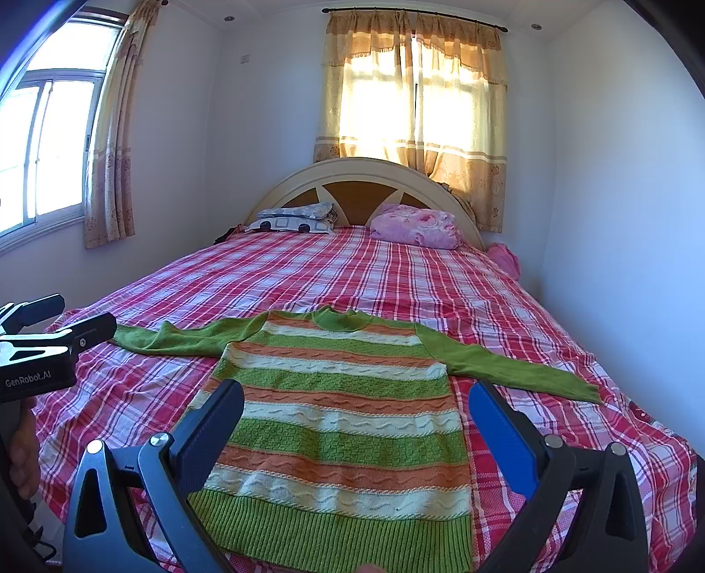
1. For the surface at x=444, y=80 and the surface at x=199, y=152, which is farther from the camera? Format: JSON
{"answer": "surface at x=199, y=152"}
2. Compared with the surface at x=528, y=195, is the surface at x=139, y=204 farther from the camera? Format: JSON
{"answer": false}
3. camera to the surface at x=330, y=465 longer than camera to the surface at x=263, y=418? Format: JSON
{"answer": false}
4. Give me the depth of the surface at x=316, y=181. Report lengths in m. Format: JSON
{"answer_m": 1.93}
